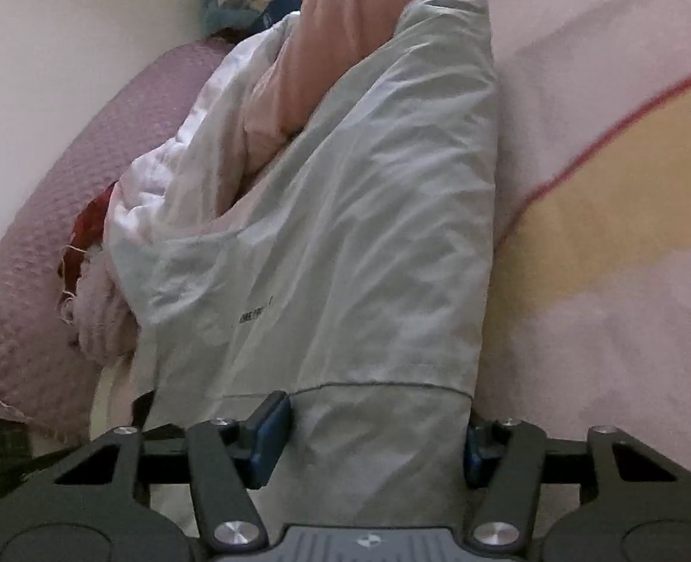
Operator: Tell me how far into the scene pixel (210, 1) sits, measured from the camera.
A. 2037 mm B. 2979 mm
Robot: A. 2037 mm
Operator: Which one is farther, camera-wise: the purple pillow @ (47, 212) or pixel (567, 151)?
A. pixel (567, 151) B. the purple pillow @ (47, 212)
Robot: B. the purple pillow @ (47, 212)
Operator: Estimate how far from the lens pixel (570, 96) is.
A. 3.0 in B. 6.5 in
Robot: B. 6.5 in
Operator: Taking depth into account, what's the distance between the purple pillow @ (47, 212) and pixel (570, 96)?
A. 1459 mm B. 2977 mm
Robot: A. 1459 mm
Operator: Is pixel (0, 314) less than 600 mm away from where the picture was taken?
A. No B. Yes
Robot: A. No
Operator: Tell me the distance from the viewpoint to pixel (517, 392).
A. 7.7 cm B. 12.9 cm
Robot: B. 12.9 cm
